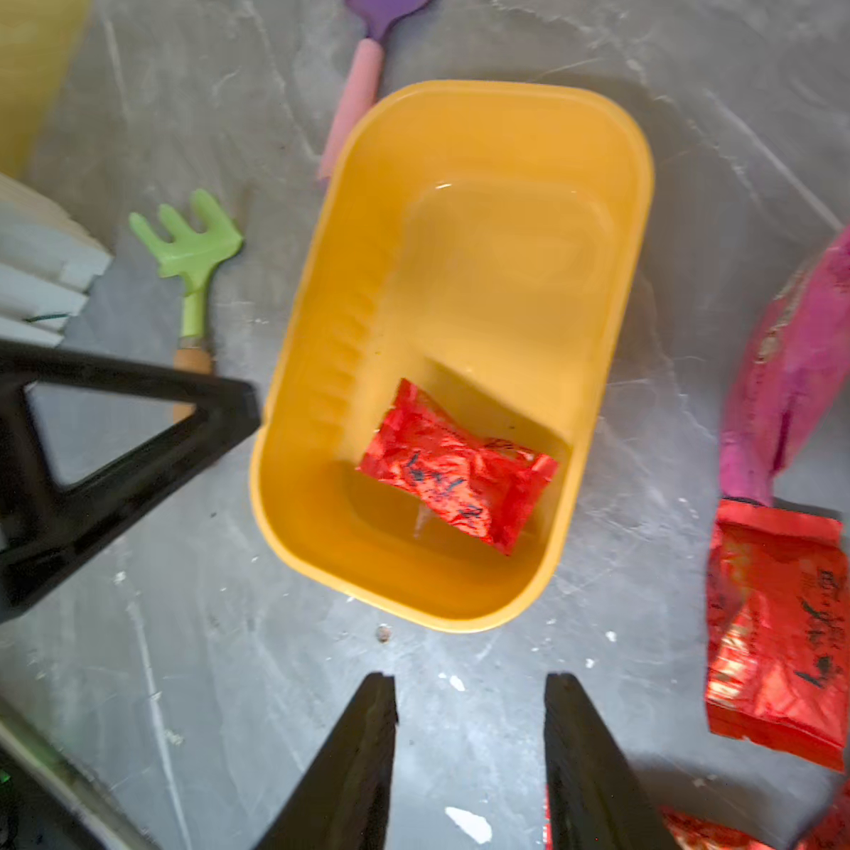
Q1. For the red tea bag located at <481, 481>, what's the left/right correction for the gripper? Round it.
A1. Right 1 centimetre

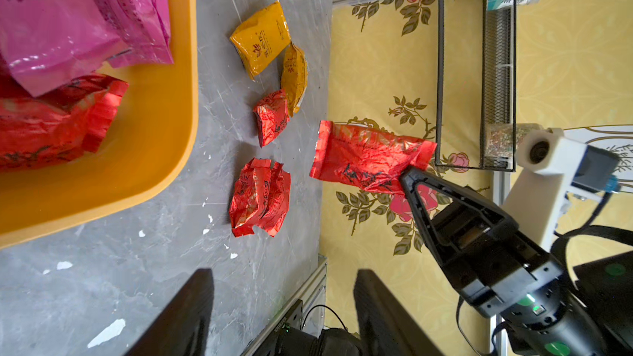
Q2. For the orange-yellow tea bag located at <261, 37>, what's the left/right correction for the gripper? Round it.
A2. Left 2 centimetres

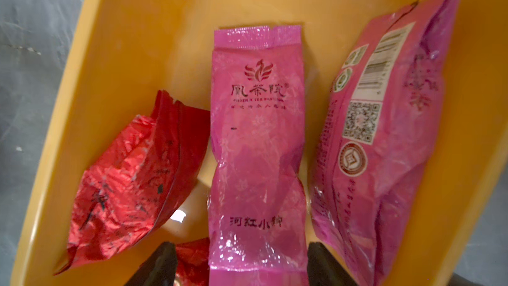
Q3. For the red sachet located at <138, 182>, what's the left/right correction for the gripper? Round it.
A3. Left 4 centimetres

